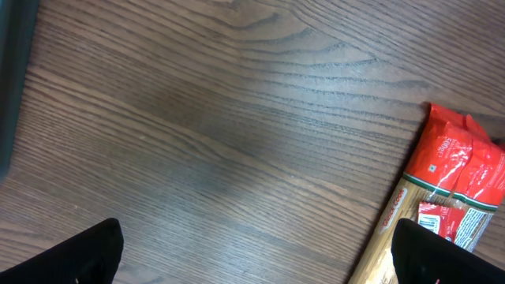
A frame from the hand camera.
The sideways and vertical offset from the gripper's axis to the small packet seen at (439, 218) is 15.7 centimeters to the right and 7.9 centimeters down.
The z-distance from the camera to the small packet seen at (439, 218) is 21.3 centimeters.
